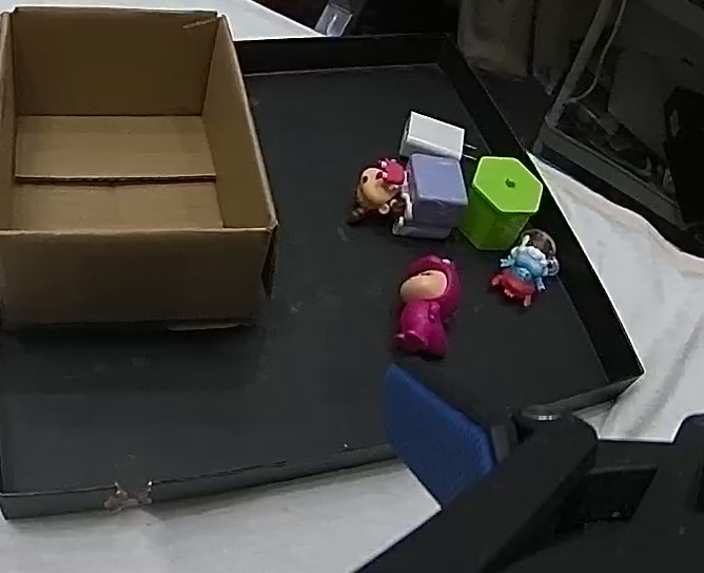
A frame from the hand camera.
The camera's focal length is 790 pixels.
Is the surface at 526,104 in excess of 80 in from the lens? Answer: No
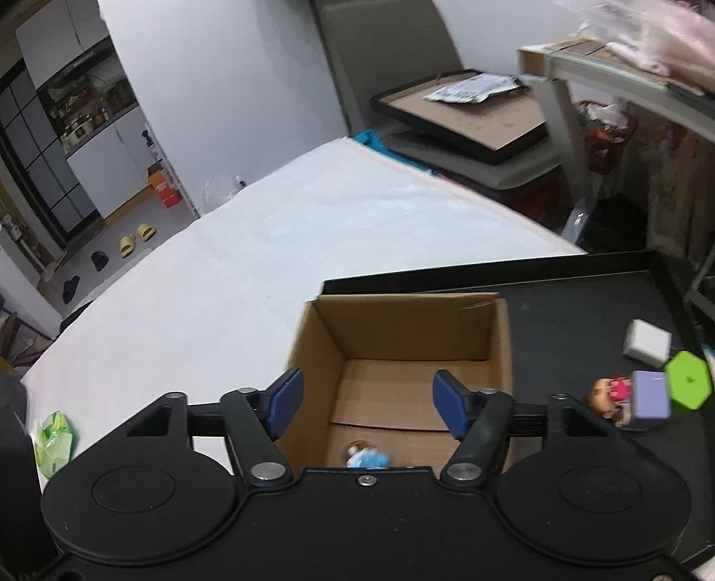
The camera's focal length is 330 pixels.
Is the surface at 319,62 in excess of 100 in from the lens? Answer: No
